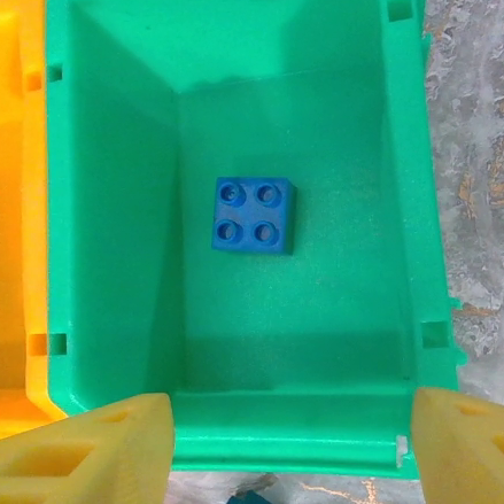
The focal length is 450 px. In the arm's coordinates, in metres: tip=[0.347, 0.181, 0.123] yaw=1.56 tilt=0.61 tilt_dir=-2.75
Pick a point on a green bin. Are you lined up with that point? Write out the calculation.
Green bin: at (115, 196)
Going straight down, the gripper lands at: (354, 351)
Gap right in the image: about -0.079 m
Gap up in the image: about 0.061 m
Image right, in the arm's axes = (cos(yaw), sin(yaw)) = (cos(1.56), sin(1.56)) = (0.011, 1.000)
Image up, in the arm's axes = (-sin(yaw), cos(yaw)) = (-1.000, 0.011)
Move = gap right * image right + gap up * image up = -0.079 * (0.011, 1.000) + 0.061 * (-1.000, 0.011) = (-0.062, -0.078) m
Goal = tip + move = (0.347, 0.181) + (-0.062, -0.078) = (0.285, 0.103) m
Length of the move = sqrt((-0.062)^2 + (-0.078)^2) = 0.100 m
Lined up (within 0.02 m)? 0.100 >= 0.02, so no
